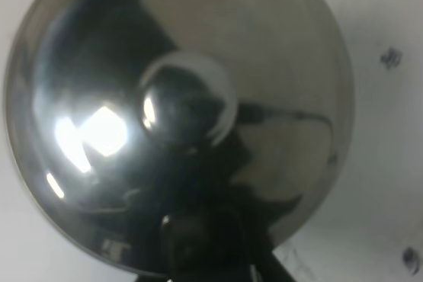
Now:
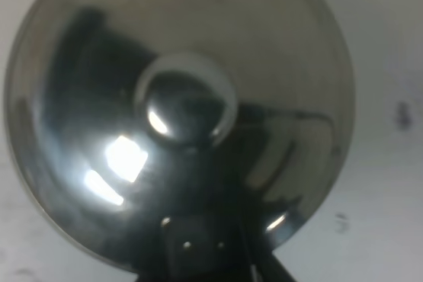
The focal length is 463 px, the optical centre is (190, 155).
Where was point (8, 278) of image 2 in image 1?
out of view
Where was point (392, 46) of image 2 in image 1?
out of view
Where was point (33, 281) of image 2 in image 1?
out of view
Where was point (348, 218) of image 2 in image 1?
out of view
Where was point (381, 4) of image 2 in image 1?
out of view
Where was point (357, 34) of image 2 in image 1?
out of view
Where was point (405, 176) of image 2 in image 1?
out of view
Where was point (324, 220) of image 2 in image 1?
out of view
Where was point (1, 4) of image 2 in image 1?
out of view
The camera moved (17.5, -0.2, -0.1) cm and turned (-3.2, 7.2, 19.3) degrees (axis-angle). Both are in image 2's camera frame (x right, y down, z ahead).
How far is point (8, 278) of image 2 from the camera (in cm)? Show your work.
Match in image 1: out of view, so can't triangulate
Depth ≈ 24.8 cm
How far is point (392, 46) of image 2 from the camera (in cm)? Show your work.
Match in image 1: out of view, so can't triangulate
Depth ≈ 25.6 cm
